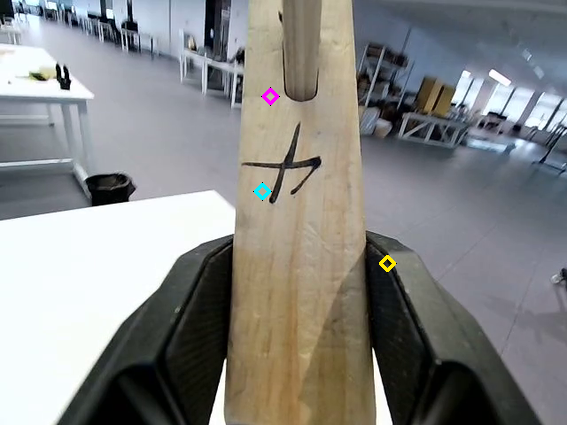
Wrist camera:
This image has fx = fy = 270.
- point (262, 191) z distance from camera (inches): 3
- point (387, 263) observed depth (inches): 3
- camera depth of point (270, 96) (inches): 4
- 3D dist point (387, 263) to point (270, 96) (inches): 3
